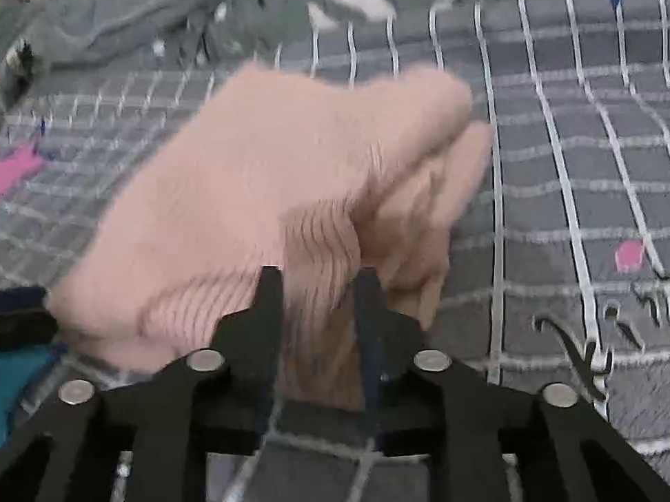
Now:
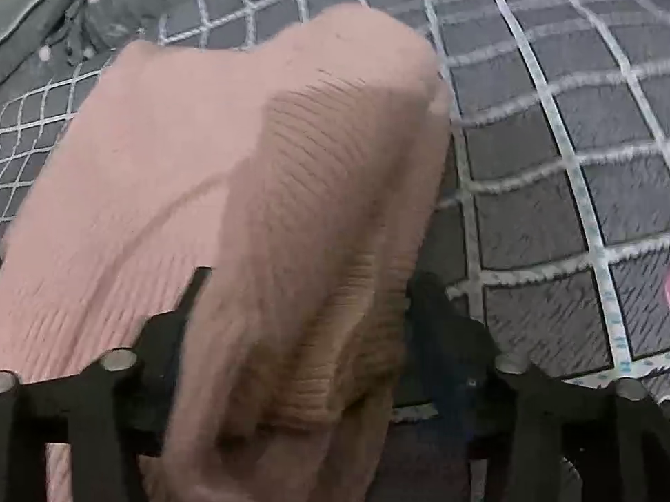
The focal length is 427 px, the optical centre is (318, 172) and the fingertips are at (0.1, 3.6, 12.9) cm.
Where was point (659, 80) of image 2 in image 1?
[635, 149]
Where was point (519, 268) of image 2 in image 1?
[526, 230]
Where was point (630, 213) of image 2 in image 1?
[598, 215]
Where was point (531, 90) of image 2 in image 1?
[548, 142]
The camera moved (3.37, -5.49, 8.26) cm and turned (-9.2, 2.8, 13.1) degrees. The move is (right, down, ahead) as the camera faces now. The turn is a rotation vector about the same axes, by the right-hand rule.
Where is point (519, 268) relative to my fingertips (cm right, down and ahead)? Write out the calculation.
Match in image 1: (526, 230)
Lens distortion: noticeable, but triangulation still works here
Corrected for the turn = (526, 230) rotated by (9.2, -2.8, -13.1) degrees = (501, 116)
Parallax in y = 116 - 268 = -152 px
Pixels from centre = 116 - 172 = -56 px
Depth = (focal length * move down - pixels from centre * move ahead) / parallax = (427 * (-5.49) - (-56) * 8.26) / (-152) = (-2344.23 - (-462.56)) / (-152) = -1881.67 / (-152) = 12.4 cm
Right of the camera ≈ 6.4 cm
Down from the camera ≈ 3.1 cm
Offset = (right, down, depth) - fingertips = (6.4, 3.1, 12.4) - (0.1, 3.6, 12.9) = (6.3, -0.5, -0.5) cm
Is that point where the fingertips would close? no
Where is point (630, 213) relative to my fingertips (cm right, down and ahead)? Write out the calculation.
Match in image 1: (598, 215)
Lens distortion: too large to triangulate
Depth by eye ≈ 11.3 cm
Right of the camera ≈ 10.3 cm
Down from the camera ≈ 1.4 cm
Offset = (right, down, depth) - fingertips = (10.3, 1.4, 11.3) - (0.1, 3.6, 12.9) = (10.2, -2.2, -1.6) cm
Is that point where the fingertips would close? no
